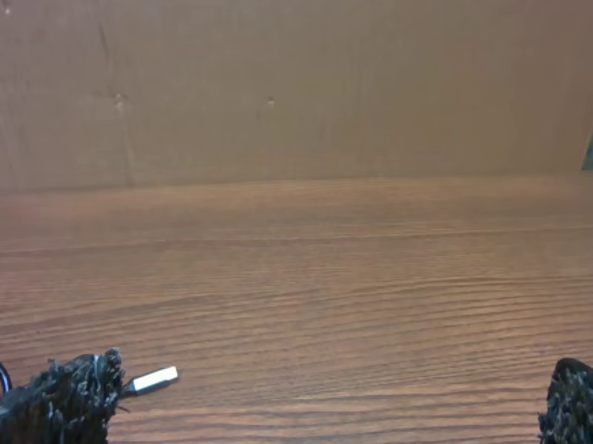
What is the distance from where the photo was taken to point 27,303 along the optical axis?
40.5cm

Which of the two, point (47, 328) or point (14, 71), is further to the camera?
point (14, 71)

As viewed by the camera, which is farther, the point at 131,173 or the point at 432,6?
the point at 131,173

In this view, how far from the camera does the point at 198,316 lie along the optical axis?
378 millimetres

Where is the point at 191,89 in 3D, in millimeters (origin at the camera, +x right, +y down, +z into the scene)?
(-131, -168, 570)

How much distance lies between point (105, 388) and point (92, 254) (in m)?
0.41

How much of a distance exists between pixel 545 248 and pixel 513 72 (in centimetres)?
26.1

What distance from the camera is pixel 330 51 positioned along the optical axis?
21.75 inches

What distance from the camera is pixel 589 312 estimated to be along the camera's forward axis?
14.17 inches

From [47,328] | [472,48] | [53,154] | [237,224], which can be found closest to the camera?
[47,328]

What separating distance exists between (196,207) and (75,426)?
486mm

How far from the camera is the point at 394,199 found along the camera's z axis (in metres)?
0.57

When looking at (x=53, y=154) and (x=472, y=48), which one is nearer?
(x=472, y=48)

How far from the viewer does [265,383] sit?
0.31 m

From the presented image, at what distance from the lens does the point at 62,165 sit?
2.006ft

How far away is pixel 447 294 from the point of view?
1.276 feet

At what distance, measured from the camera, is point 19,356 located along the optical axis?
34.9cm

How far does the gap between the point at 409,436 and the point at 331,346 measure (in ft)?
0.30

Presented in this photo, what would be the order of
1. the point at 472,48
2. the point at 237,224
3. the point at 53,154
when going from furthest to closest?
the point at 53,154 > the point at 472,48 > the point at 237,224

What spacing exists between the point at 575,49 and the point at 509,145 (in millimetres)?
150

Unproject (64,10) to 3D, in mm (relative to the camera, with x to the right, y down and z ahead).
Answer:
(-264, -243, 526)

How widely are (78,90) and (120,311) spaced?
0.32 metres

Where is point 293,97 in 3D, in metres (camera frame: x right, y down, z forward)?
(-0.002, -0.163, 0.579)
